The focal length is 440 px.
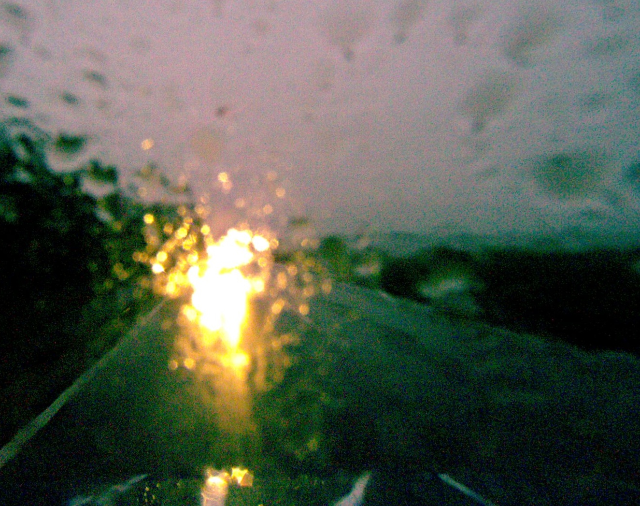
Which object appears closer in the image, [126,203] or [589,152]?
[589,152]

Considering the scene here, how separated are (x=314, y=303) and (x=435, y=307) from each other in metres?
3.32

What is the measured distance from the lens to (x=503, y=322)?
35.6ft

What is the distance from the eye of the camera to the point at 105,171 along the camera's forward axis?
1197 inches

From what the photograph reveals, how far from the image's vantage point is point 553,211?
2.61m

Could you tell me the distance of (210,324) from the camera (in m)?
9.26

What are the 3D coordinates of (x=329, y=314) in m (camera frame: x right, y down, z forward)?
(0.15, 1.52, 11.05)

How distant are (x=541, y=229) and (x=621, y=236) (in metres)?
0.42

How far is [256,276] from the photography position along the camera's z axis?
23.6 meters

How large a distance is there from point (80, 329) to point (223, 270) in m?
17.9

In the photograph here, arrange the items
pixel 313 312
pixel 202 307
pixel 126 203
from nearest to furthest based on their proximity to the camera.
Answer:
pixel 313 312, pixel 202 307, pixel 126 203

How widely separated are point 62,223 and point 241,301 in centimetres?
1157

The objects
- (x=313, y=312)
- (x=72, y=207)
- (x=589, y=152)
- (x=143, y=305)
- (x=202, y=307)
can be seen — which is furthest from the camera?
(x=72, y=207)

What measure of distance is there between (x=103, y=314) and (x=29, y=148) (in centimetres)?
990

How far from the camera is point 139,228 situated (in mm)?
37200

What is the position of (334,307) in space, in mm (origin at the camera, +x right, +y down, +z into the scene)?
(307, 1477, 12220)

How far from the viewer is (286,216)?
262 centimetres

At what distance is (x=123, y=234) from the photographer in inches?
1186

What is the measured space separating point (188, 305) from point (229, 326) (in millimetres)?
3649

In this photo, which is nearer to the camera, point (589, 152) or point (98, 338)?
point (589, 152)

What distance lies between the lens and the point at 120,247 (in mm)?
30663

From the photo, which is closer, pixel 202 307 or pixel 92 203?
pixel 202 307

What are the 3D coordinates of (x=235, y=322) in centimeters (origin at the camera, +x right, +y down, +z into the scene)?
(-186, 151, 946)
